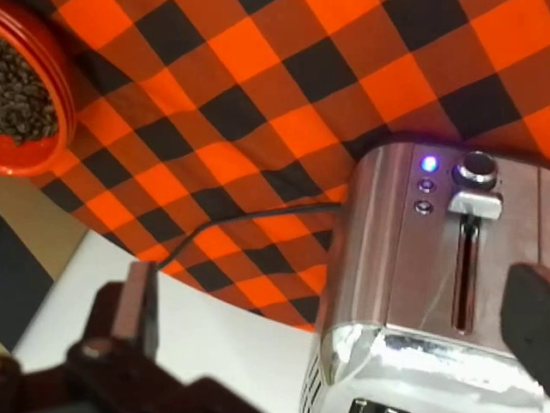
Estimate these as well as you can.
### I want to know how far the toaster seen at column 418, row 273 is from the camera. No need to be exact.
Approximately 376 mm

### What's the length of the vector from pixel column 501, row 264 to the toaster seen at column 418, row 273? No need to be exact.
Approximately 48 mm

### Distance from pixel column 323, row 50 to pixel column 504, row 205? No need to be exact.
Approximately 153 mm

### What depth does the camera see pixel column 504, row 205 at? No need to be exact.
Approximately 409 mm

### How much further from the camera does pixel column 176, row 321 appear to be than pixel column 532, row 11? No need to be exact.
Approximately 484 mm

